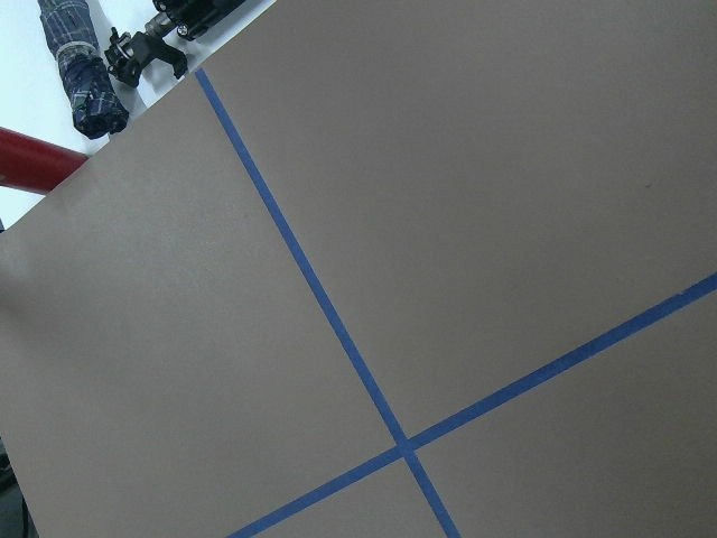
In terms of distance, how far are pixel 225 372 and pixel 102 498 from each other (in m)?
0.194

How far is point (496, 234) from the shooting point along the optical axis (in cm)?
41.1

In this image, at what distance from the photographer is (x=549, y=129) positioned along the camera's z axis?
0.402 meters

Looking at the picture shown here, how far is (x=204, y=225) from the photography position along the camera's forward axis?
498mm

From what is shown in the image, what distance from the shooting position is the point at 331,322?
1.484ft

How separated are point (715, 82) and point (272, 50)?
0.358 meters

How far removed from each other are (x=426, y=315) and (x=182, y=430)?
10.28 inches

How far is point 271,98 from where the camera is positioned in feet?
1.574

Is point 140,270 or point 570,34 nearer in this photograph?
point 570,34

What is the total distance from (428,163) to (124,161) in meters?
0.313

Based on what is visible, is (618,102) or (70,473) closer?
(618,102)

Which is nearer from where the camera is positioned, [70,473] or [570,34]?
[570,34]

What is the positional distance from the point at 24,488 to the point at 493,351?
0.517 m

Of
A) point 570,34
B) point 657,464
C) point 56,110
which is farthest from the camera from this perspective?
point 56,110

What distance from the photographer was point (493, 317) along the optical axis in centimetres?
40.9

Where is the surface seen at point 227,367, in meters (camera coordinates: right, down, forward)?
(-0.121, 0.088, 0.483)

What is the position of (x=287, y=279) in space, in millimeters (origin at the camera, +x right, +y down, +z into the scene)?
(-64, 7, 468)

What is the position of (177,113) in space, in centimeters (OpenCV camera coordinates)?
(-17.8, -15.6, 51.2)

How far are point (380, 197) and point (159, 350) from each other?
26.3 cm

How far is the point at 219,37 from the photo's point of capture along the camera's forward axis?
2.015 feet

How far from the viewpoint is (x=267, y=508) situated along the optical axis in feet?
1.524

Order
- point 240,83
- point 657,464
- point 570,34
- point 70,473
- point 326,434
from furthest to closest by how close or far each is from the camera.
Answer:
point 70,473 → point 240,83 → point 326,434 → point 570,34 → point 657,464

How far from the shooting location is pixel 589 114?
0.393 m
